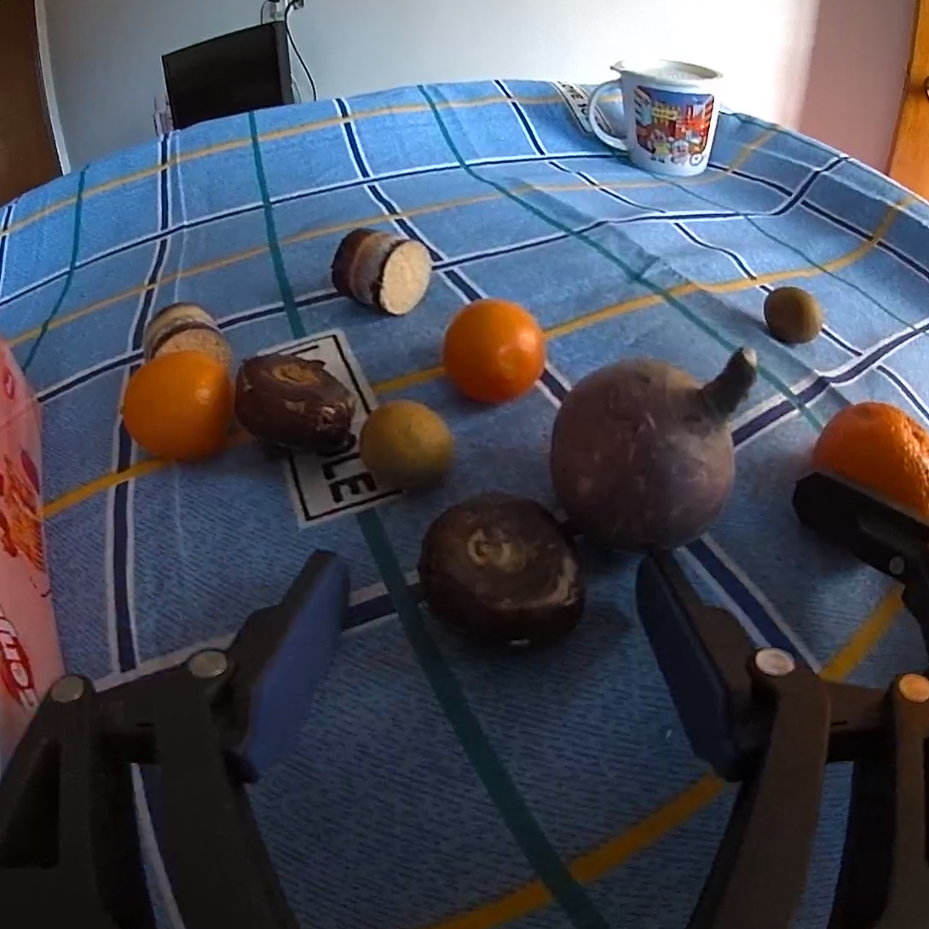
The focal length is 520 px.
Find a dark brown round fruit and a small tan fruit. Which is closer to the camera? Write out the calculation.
Dark brown round fruit: at (502, 569), depth ~ 10.7 cm
Small tan fruit: at (406, 444), depth ~ 13.8 cm
Comparison: 10.7 < 13.8
Answer: dark brown round fruit
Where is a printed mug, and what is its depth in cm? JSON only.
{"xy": [666, 118], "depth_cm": 36.1}
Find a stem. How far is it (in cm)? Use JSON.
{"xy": [729, 383], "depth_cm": 10.4}
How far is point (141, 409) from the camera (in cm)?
13.7
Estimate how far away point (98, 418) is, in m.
0.17
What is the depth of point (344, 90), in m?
1.33
